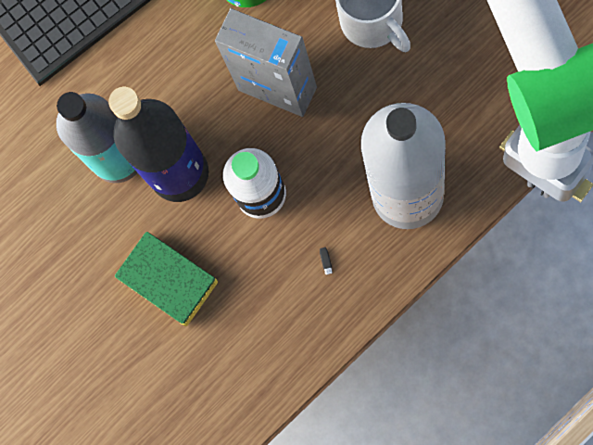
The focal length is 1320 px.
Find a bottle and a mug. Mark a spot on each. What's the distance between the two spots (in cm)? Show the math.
Bottle: at (405, 164), depth ≈ 135.9 cm
Mug: at (374, 29), depth ≈ 159.7 cm
Difference in the image plane ≈ 17.4 cm
Depth difference = 159.7 - 135.9 = 23.8 cm
Straight-line distance = sqrt(difference in the image plane^2 + depth difference^2) = sqrt(17.4^2 + 23.8^2) = 29.5 cm
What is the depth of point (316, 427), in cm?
235.0
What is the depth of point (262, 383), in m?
1.587
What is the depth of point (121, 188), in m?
1.656
